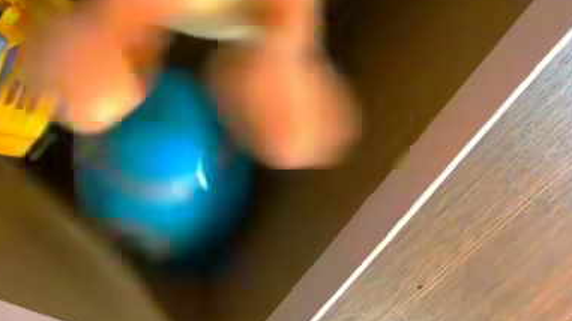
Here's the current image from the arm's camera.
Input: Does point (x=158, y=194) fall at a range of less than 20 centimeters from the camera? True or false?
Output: True.
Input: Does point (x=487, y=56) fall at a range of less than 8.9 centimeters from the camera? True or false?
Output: False.
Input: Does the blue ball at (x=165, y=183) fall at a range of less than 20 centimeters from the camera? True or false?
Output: True.
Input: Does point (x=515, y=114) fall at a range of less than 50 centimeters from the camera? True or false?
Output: True.
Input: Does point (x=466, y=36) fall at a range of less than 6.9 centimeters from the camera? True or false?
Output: False.
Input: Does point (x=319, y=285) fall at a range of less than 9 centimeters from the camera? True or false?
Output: False.
